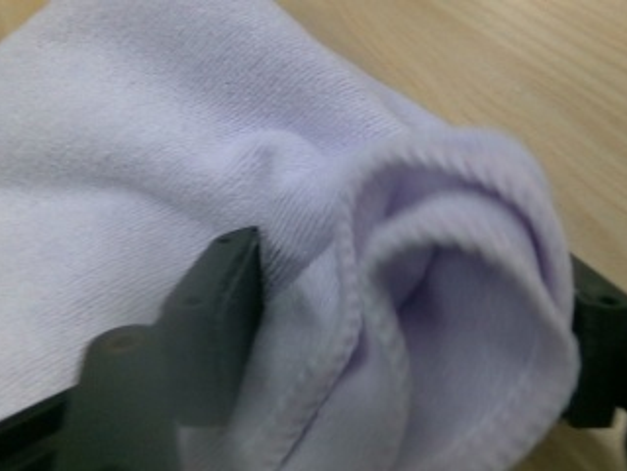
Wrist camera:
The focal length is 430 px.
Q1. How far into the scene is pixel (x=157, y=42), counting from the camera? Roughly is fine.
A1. The depth is 0.15 m.

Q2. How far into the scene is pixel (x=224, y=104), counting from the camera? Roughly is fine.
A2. The depth is 0.13 m.

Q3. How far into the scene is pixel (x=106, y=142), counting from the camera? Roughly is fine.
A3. The depth is 0.13 m.

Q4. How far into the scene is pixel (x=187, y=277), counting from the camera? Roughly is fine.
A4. The depth is 0.08 m.

